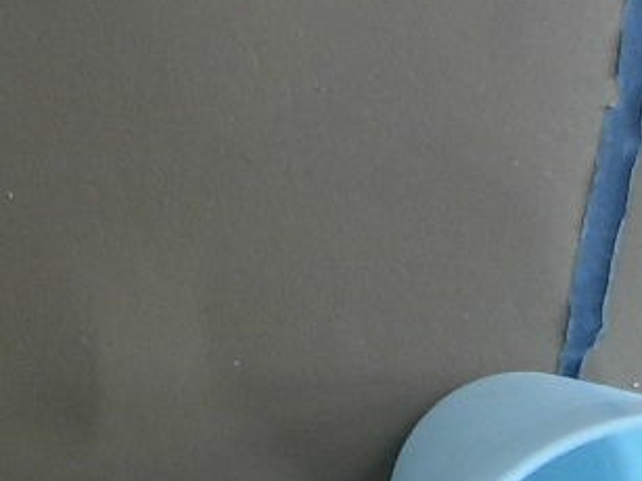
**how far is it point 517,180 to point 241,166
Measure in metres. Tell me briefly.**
The Euclidean distance from point 517,180 to point 241,166 measures 0.060 m.

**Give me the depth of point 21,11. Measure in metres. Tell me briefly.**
From the viewpoint of this photo, point 21,11 is 0.202 m away.

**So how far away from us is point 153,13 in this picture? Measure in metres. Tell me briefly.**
From the viewpoint of this photo, point 153,13 is 0.204 m away.

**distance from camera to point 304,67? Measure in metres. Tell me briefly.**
In camera coordinates, point 304,67 has a depth of 0.207 m.

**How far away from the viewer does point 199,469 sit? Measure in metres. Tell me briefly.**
The distance between the lens and point 199,469 is 0.211 m.

